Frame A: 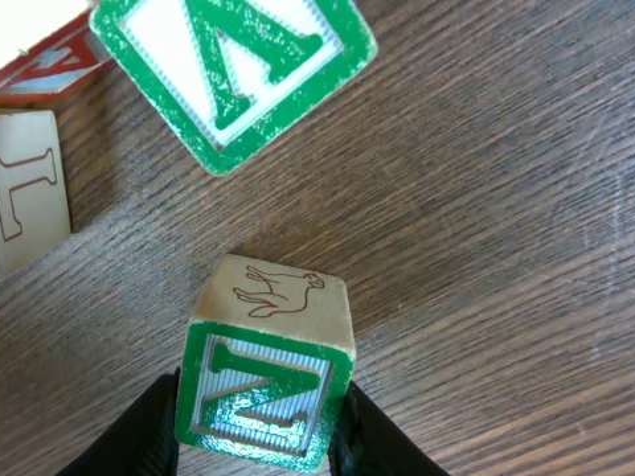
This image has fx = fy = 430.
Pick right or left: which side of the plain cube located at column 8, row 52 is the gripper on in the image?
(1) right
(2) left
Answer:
1
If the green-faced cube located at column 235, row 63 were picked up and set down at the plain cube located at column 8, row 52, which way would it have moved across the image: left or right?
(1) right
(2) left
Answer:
2
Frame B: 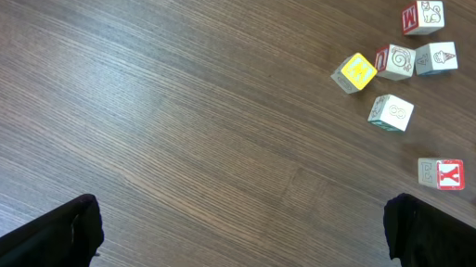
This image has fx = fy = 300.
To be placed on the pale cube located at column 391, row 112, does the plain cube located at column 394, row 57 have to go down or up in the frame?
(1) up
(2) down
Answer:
2
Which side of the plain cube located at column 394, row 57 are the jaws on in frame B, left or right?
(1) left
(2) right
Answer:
1
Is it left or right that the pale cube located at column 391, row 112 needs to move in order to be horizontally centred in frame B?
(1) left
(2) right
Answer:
1
